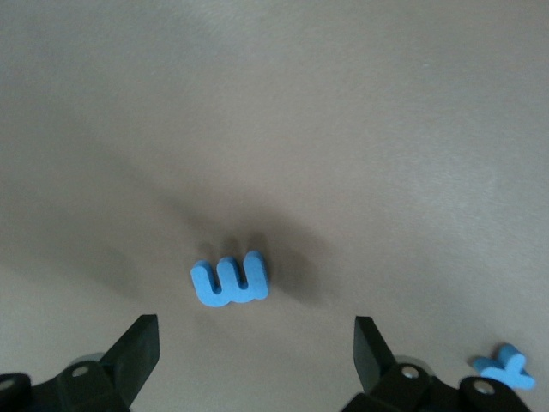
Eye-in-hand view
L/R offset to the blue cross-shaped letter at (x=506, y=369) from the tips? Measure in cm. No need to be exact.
For the blue cross-shaped letter at (x=506, y=369): 13 centimeters to the right.
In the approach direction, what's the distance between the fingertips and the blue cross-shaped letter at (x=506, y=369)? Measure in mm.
About 13 millimeters.
